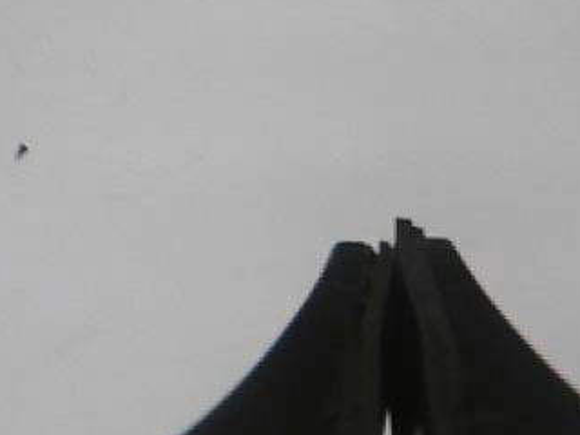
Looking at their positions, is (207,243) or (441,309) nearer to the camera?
(441,309)

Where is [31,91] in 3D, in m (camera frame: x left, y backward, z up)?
(0.133, -0.474, 0.066)

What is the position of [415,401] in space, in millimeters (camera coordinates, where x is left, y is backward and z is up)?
(-13, -96, -19)

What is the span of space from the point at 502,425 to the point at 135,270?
1.110ft

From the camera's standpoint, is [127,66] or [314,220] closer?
[314,220]

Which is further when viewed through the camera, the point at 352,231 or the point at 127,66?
the point at 127,66

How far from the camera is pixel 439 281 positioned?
109 mm

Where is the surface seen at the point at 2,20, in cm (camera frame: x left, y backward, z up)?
(15.9, -50.8, 11.0)

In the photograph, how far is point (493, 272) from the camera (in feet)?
1.266

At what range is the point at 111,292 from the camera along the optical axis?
398 mm

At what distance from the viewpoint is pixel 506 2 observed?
0.487 m

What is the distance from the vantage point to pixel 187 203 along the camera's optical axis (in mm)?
423

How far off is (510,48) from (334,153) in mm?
119

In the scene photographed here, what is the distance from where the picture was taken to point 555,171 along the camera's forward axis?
1.361 ft

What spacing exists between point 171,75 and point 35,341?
0.155 m

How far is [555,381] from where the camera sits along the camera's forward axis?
84 mm

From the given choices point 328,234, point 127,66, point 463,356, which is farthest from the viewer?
point 127,66

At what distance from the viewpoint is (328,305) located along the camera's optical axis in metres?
0.105

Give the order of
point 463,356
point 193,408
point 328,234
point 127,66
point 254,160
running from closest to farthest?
point 463,356 → point 193,408 → point 328,234 → point 254,160 → point 127,66

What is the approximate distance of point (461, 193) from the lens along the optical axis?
412 millimetres

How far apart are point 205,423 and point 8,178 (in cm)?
38.3

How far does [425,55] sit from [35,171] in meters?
0.204
